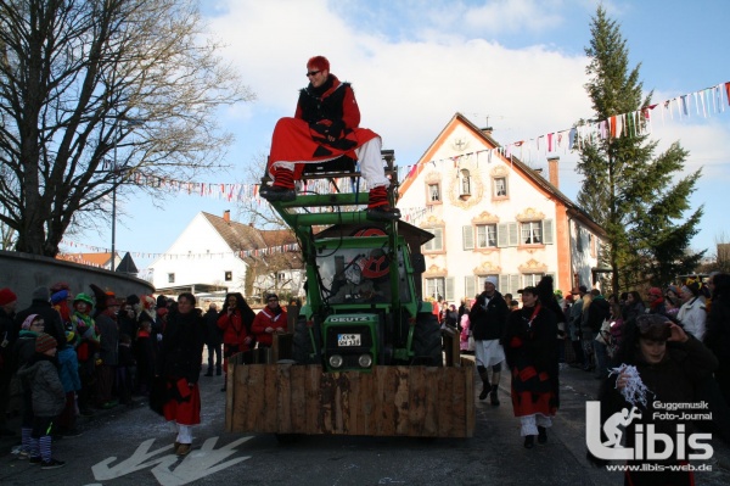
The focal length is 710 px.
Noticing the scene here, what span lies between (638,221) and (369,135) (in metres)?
31.3

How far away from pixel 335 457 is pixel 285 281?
4198 centimetres

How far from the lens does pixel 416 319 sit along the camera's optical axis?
9391mm

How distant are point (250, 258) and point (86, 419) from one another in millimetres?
47383

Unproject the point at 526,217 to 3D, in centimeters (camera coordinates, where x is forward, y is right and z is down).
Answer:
(4081, 932, -148)

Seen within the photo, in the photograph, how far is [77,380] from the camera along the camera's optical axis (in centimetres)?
933

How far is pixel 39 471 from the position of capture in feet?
24.5

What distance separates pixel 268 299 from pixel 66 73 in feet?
23.5

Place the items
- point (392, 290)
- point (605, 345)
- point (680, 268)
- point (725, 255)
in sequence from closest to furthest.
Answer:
point (392, 290), point (605, 345), point (680, 268), point (725, 255)

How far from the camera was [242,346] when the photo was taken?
536 inches

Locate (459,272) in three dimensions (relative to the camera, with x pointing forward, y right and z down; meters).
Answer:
(42.31, 5.65, 1.75)

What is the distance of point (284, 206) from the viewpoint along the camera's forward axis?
7.69 metres

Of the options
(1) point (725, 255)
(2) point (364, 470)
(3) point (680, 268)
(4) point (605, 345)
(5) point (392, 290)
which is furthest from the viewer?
(1) point (725, 255)

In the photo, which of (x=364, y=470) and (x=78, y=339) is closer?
(x=364, y=470)

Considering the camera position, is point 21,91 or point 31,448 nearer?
point 31,448

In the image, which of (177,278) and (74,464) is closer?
(74,464)

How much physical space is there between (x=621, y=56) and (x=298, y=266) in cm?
2342

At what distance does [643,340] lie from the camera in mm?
4594

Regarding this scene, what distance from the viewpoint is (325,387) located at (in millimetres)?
7918

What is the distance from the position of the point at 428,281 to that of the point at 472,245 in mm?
3585

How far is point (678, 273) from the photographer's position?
116 feet

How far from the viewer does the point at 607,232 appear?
3588 centimetres

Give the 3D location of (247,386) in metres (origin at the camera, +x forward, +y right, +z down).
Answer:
(8.13, -1.35, 1.65)
